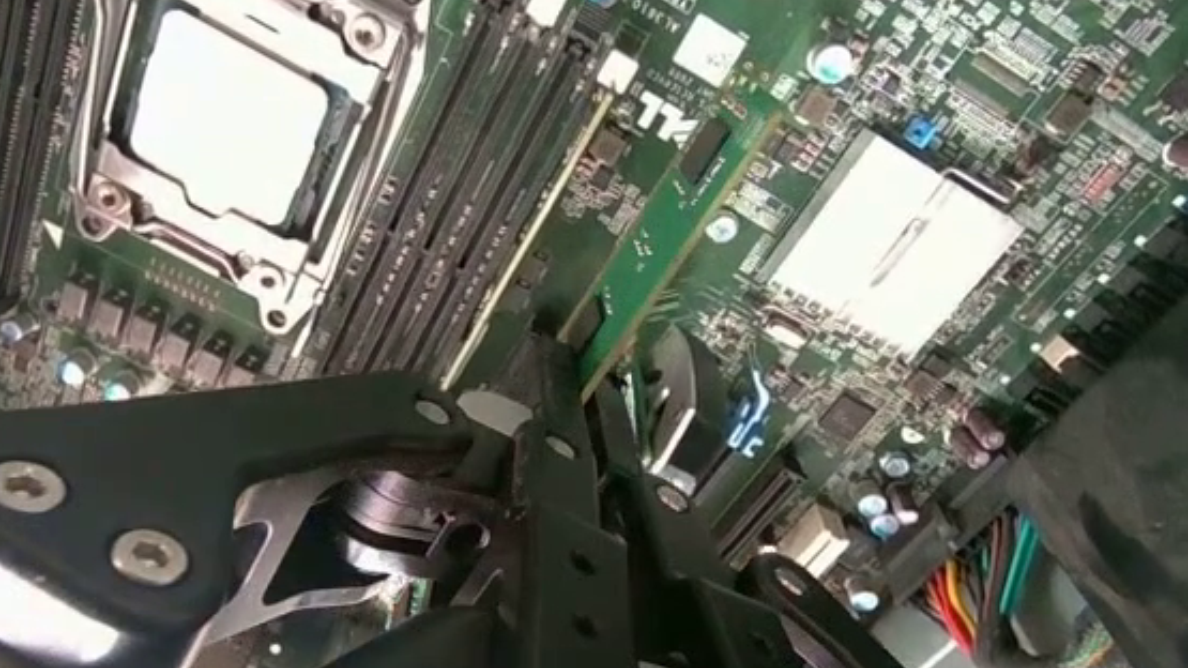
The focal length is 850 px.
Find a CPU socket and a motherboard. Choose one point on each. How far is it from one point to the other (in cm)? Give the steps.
CPU socket: at (253, 84), depth ≈ 20.5 cm
Motherboard: at (842, 191), depth ≈ 19.8 cm
Gap across the image ≈ 14.3 cm
Depth gap = 20.5 - 19.8 = 0.7 cm
Distance = √(gap across the image² + depth gap²) = √(14.3² + 0.7²) = 14.3 cm
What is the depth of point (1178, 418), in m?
0.176
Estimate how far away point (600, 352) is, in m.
0.157
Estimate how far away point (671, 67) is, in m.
0.199
